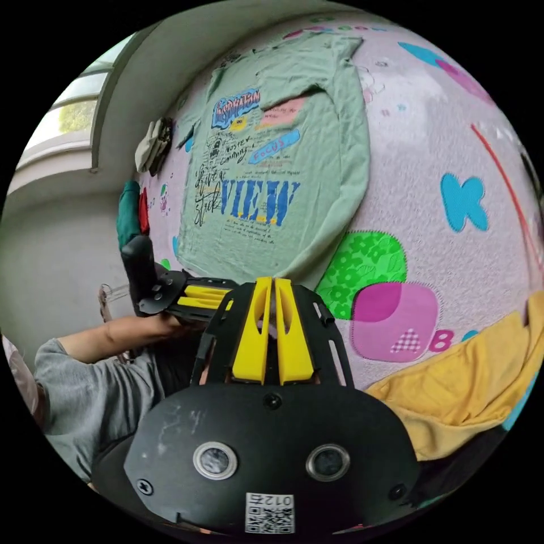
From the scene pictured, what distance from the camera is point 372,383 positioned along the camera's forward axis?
225 mm

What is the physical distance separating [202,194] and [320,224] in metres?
0.347

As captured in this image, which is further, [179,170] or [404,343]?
[179,170]

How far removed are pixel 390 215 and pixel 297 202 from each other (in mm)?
145

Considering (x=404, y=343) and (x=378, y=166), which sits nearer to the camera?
(x=378, y=166)

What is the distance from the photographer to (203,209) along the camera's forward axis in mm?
394

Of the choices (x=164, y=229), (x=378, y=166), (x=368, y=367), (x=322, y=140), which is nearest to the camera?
(x=378, y=166)

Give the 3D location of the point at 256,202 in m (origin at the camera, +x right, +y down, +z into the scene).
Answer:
(-0.032, -0.146, 0.289)

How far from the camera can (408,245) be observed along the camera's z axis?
0.167 metres

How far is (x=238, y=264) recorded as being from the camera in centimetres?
34.8

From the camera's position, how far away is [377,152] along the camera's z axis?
0.158 meters

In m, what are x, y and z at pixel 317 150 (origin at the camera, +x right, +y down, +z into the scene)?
(0.067, -0.196, 0.196)

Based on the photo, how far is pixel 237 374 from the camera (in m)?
0.057

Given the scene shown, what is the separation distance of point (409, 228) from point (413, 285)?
0.080 m

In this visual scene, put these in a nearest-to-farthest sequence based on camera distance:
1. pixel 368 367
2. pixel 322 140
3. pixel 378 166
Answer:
pixel 378 166 → pixel 322 140 → pixel 368 367

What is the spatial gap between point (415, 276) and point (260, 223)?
10.82 inches

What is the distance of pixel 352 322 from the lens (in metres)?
0.235

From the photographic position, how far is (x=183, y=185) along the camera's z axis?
1.460ft

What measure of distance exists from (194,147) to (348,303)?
0.623 m

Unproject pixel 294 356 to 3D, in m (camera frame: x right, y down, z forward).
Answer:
(0.009, 0.035, 0.065)

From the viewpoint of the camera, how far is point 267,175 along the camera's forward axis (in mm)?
265

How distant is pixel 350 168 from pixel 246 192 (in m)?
0.203

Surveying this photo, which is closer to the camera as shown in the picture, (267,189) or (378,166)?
(378,166)
